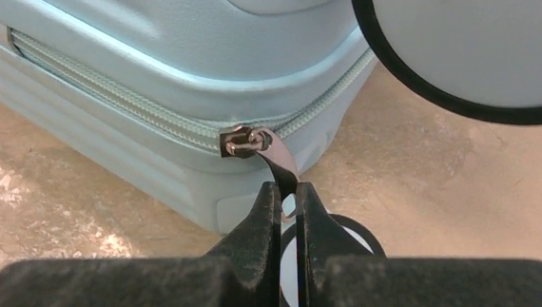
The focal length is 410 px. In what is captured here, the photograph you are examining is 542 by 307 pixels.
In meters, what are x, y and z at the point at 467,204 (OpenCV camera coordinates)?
(0.125, 0.033, 0.258)

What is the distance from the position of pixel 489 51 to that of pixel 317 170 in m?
0.20

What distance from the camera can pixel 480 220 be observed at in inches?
9.94

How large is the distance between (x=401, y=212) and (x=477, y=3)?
0.20 meters

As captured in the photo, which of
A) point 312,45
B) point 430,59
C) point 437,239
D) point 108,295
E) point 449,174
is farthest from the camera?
point 449,174

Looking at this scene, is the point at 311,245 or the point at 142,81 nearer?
the point at 311,245

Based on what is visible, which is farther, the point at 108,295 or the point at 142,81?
the point at 142,81

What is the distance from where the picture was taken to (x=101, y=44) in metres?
0.12

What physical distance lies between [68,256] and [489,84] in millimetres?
228

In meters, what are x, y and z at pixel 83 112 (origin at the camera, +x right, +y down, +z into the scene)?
(-0.076, -0.017, 0.171)

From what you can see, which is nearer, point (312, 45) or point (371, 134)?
point (312, 45)

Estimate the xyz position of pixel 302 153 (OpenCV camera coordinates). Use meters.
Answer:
(0.014, 0.000, 0.186)

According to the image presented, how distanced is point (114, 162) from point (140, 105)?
0.263ft

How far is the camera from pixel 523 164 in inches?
10.84

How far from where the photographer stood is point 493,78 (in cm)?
7.7

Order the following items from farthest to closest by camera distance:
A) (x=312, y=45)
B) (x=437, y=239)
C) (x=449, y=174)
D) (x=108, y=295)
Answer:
(x=449, y=174) > (x=437, y=239) > (x=312, y=45) > (x=108, y=295)

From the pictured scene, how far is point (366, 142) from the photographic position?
280 mm

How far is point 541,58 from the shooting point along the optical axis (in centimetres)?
6.9

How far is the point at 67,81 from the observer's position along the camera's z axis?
0.486ft

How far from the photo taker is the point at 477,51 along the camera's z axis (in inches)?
2.95

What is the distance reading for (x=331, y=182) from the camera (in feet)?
0.86

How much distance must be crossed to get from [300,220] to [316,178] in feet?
0.51
